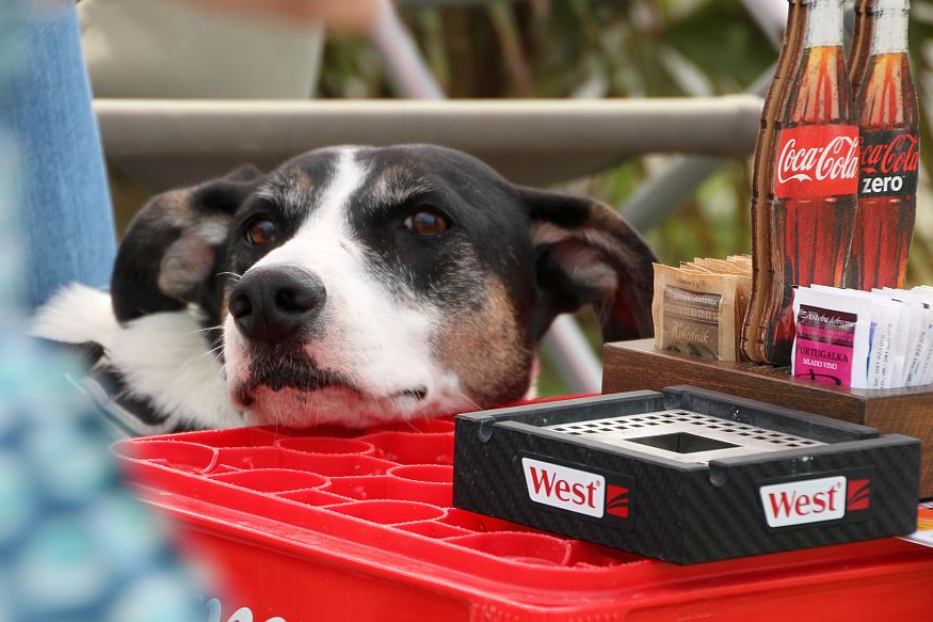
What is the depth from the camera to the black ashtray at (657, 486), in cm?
292.1
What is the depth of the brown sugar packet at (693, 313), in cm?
314.0
